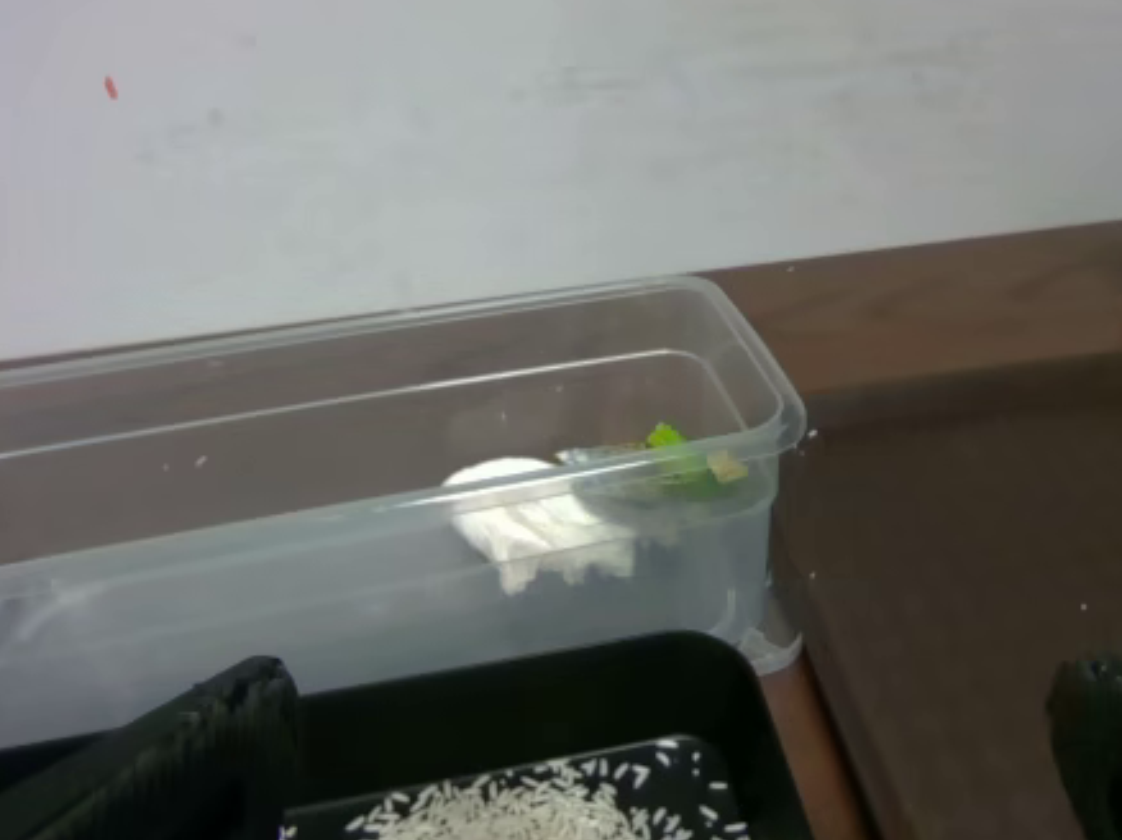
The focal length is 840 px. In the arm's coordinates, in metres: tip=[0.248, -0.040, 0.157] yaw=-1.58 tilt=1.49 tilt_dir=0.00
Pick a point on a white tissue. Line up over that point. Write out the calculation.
White tissue: at (549, 533)
Where the gripper would land: below the image
Offset right in the image ≈ -0.040 m
Offset up in the image ≈ 0.138 m
Image right, in the arm's axes = (cos(yaw), sin(yaw)) = (cos(-1.58), sin(-1.58)) = (-0.009, -1.000)
Image up, in the arm's axes = (-sin(yaw), cos(yaw)) = (1.000, -0.009)
Move = offset right × image right + offset up × image up = -0.040 × (-0.009, -1.000) + 0.138 × (1.000, -0.009) = (0.138, 0.039) m
Target = tip + move = (0.248, -0.040) + (0.138, 0.039) = (0.386, -0.001) m
Length of the move = √(0.138² + 0.039²) = 0.143 m
Already lined up (within 0.02 m)? 0.143 ≥ 0.02, so no
